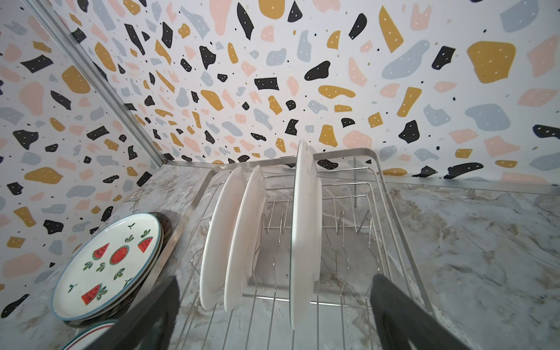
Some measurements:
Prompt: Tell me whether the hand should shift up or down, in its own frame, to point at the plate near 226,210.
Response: down

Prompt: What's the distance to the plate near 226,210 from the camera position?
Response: 22.1 centimeters

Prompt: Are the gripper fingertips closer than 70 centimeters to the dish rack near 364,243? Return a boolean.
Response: true

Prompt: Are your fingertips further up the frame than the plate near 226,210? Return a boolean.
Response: false

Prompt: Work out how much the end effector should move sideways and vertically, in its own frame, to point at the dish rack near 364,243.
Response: 15.0 centimeters right, then 15.5 centimeters down

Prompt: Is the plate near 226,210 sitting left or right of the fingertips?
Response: left

